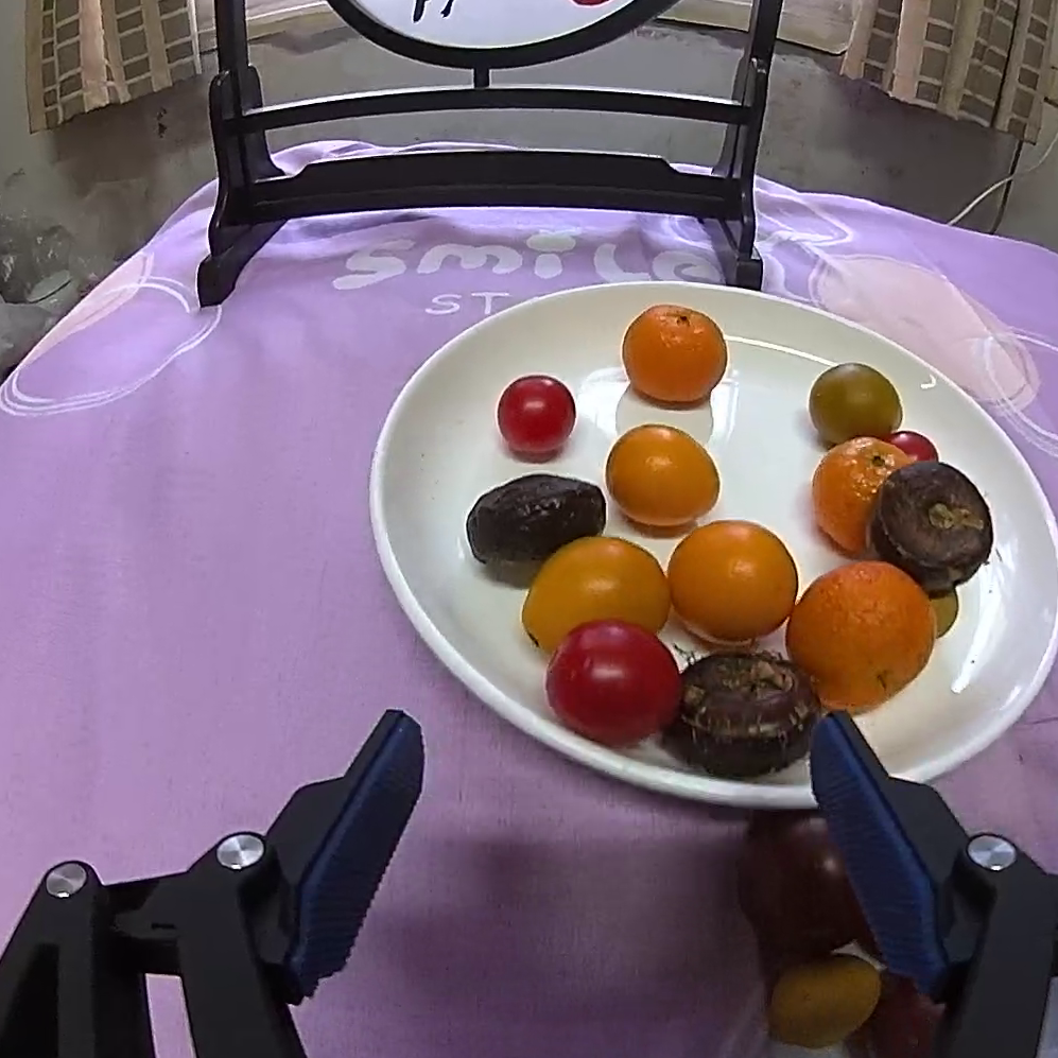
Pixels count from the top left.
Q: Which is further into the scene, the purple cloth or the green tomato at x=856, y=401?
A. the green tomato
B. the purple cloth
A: A
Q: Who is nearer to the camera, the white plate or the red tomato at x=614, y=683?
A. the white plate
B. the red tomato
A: B
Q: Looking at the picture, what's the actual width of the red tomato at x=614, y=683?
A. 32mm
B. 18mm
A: A
